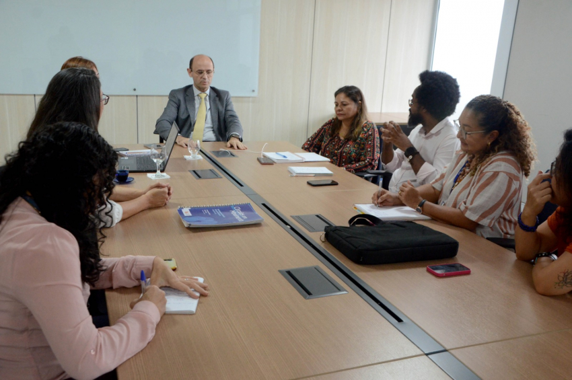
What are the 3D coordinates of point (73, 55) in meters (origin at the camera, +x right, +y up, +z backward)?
(-2.04, 1.29, -4.57)

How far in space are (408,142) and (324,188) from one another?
32.4 inches

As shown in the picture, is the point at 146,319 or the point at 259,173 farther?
the point at 259,173

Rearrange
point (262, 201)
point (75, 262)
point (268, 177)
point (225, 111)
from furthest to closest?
point (225, 111)
point (268, 177)
point (262, 201)
point (75, 262)

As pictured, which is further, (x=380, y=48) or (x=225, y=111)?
(x=380, y=48)

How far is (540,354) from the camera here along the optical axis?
1156 millimetres

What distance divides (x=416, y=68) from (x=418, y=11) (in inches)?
26.4

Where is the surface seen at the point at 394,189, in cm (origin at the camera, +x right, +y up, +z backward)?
(72, 0, -319)

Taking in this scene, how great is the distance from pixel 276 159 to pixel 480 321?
2.17 metres

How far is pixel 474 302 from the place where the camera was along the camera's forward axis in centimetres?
141

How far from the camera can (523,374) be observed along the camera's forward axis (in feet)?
3.53

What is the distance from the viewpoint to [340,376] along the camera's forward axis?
1037mm

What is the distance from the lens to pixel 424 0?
5719mm

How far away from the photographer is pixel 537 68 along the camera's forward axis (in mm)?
4516

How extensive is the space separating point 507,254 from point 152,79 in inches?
160

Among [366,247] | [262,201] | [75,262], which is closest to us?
[75,262]

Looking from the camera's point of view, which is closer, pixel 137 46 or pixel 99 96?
pixel 99 96

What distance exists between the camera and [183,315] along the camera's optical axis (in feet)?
4.14

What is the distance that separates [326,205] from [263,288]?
3.15 ft

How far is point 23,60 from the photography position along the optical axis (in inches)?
175

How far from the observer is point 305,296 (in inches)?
54.4

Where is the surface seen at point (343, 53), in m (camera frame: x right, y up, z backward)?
(0.67, 1.60, -5.59)

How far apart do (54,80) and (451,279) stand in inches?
66.1
